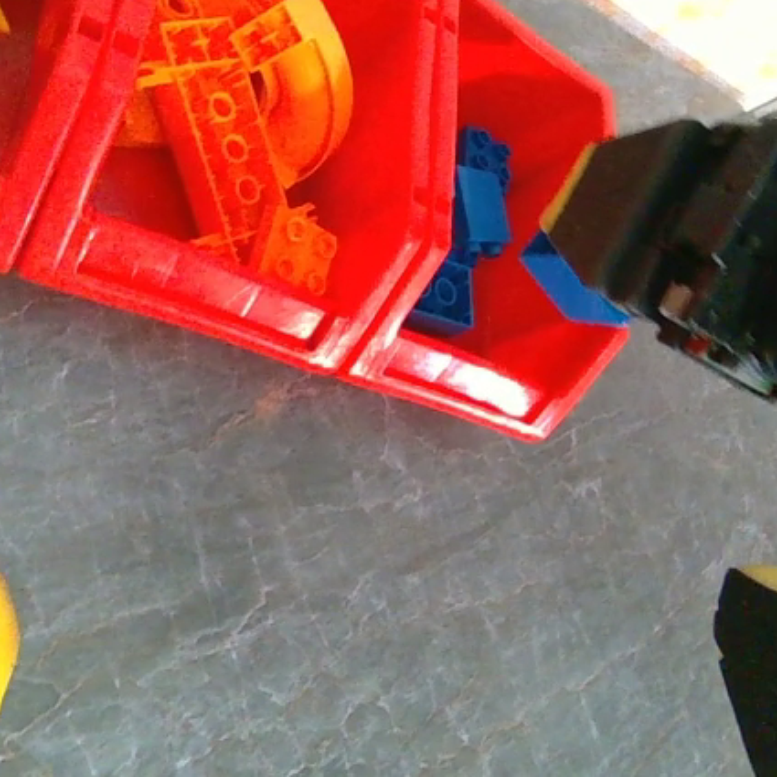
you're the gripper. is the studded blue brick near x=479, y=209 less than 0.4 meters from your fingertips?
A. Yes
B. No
A
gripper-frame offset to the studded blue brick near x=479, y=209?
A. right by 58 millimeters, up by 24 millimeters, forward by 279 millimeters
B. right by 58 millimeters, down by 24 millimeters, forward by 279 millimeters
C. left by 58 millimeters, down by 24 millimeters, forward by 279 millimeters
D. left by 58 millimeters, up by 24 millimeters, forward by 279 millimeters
B
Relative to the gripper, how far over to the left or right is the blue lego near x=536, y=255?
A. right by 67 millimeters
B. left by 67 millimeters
A
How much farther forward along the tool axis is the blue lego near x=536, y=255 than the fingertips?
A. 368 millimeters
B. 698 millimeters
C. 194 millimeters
C
